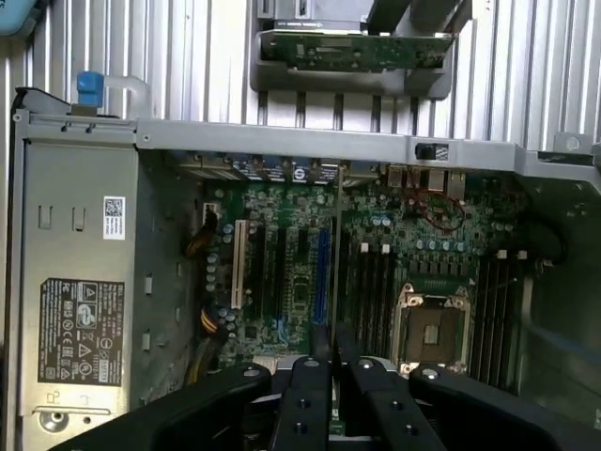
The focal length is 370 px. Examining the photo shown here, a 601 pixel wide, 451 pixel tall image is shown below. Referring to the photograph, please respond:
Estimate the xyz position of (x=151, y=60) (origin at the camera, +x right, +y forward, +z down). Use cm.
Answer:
(-15.2, 37.6, -17.4)

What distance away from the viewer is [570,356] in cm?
31.7

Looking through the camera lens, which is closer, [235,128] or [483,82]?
[235,128]

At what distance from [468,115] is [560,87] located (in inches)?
4.09

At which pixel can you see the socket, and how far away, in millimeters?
[434,329], 378 millimeters

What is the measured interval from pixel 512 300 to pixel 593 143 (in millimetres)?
191

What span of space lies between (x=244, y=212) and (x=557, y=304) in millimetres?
307

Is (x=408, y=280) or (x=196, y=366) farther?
(x=408, y=280)

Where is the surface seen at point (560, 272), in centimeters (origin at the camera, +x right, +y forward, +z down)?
(23.9, 33.5, 3.9)

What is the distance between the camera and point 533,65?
0.389m

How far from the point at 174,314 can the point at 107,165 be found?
140mm

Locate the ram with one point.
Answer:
(337,258)

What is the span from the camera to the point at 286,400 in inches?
3.38

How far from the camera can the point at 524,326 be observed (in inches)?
14.86

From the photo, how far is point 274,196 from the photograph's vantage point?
36.8 cm

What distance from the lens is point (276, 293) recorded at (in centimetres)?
37.3

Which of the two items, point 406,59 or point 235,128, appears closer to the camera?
point 235,128

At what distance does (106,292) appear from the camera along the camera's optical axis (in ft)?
0.731

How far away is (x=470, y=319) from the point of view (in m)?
0.378
